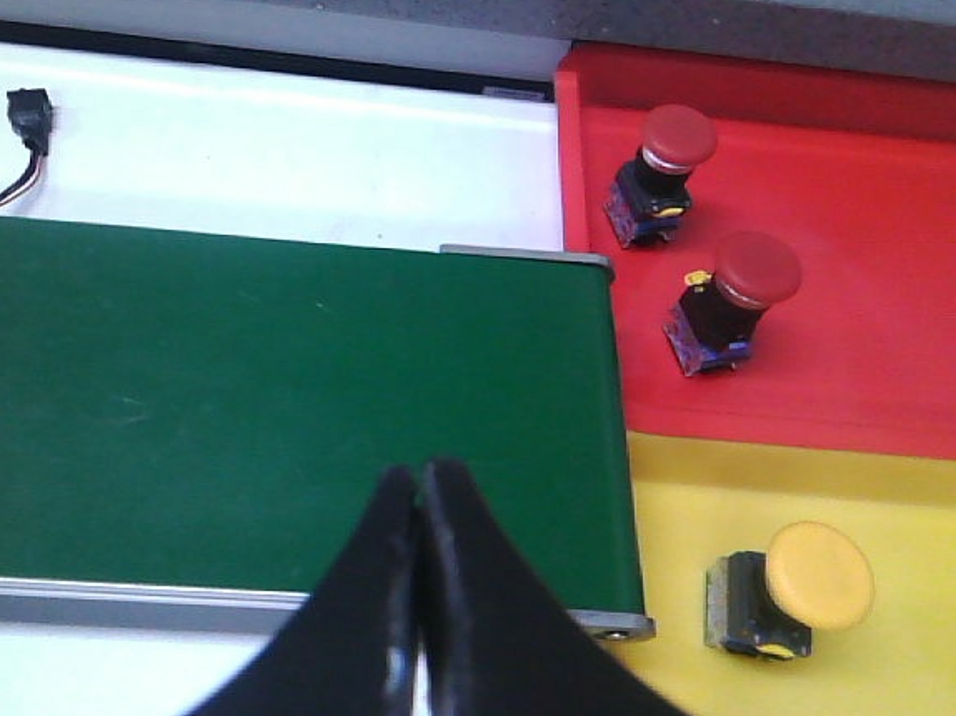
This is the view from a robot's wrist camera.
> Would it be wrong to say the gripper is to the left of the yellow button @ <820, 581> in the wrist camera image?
no
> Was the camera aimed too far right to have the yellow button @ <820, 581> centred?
no
